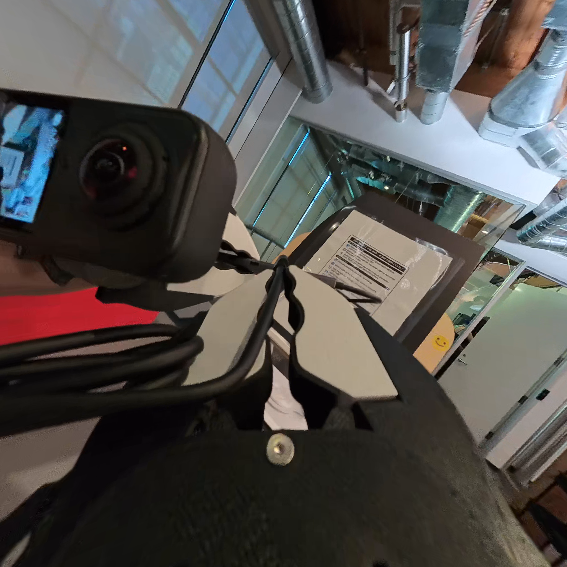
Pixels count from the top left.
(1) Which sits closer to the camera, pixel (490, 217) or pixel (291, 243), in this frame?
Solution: pixel (291, 243)
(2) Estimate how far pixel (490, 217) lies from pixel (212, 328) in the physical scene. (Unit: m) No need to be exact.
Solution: 4.7
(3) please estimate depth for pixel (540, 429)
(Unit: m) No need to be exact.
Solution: 2.9
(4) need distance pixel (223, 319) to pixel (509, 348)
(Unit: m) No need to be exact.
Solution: 4.7
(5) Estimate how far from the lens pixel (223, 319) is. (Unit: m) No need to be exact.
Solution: 0.1
